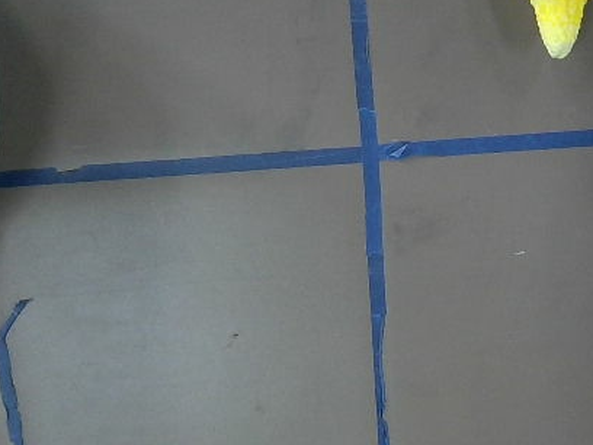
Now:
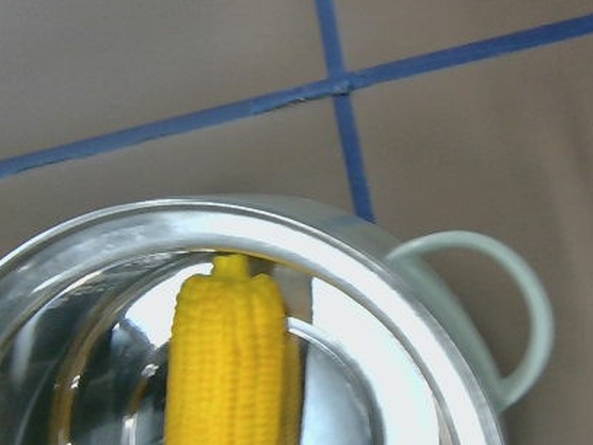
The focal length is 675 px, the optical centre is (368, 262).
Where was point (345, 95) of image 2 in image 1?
out of view
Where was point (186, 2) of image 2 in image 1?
out of view
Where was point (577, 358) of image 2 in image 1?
[113, 62]
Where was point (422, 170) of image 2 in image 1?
out of view
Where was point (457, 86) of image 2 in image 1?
out of view
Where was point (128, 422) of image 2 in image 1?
out of view
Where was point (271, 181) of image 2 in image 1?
out of view
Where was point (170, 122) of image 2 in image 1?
out of view
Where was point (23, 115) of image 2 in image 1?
out of view
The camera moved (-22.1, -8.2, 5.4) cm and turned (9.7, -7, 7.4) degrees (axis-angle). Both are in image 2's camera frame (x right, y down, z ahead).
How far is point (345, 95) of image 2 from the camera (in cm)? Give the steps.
In image 1: out of view, so can't triangulate
Depth ≈ 36.9 cm
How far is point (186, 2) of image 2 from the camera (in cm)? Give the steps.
In image 1: out of view, so can't triangulate
Depth ≈ 37.3 cm
